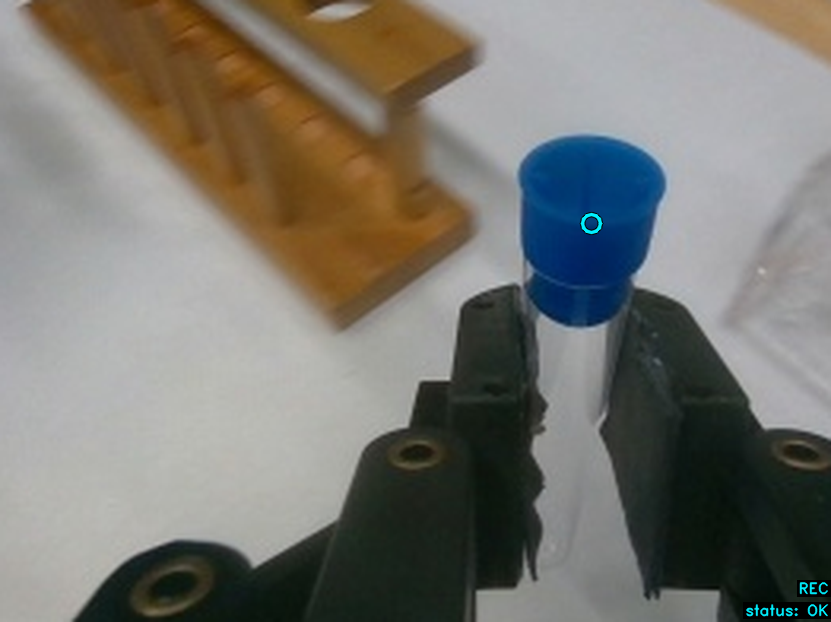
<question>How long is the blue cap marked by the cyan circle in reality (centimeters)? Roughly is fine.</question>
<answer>About 2 cm</answer>
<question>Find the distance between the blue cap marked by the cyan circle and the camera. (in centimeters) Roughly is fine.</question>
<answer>About 7 cm</answer>
